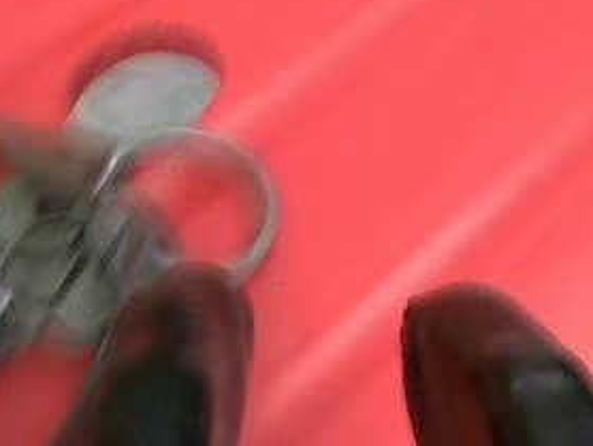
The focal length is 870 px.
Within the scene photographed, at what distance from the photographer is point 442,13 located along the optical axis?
0.188 meters

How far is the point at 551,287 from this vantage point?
0.158 meters

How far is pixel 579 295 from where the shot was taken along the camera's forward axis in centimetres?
15.7

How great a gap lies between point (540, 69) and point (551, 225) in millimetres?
38

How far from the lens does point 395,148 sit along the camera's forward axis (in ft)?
0.557

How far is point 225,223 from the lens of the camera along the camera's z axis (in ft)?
0.528

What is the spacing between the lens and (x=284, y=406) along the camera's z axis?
0.141 meters

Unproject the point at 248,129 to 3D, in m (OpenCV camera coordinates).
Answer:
(-0.010, -0.018, 0.170)

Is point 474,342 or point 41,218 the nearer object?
point 474,342

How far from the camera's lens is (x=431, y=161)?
16.9 cm

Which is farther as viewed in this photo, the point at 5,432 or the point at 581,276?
the point at 581,276

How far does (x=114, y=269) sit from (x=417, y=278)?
0.055m

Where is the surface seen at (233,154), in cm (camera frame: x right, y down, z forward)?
(-1.2, -1.3, 16.6)

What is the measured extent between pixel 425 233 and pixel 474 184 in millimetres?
15

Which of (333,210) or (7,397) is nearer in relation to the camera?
(7,397)

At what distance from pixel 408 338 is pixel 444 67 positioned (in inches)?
3.27

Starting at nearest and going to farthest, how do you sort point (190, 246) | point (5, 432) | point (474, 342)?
point (474, 342) → point (5, 432) → point (190, 246)

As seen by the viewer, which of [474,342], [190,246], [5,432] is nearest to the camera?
[474,342]

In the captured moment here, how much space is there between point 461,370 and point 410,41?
0.388 ft

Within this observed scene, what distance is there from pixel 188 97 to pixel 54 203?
0.115 ft

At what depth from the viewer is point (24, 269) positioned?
5.87 inches

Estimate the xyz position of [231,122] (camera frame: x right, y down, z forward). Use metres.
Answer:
(-0.013, -0.020, 0.170)

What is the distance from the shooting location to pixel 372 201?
0.536ft
